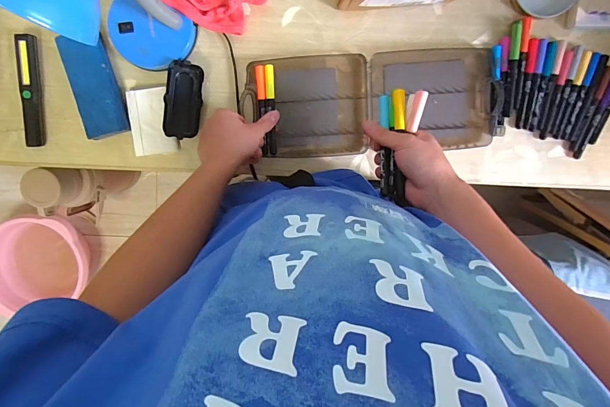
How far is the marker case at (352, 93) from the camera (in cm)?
52.2
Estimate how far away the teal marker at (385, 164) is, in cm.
42.8
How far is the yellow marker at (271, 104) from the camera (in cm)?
51.8
